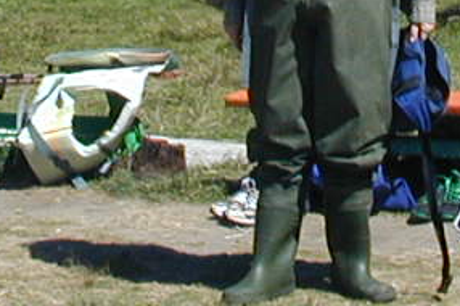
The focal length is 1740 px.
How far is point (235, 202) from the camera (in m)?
6.652
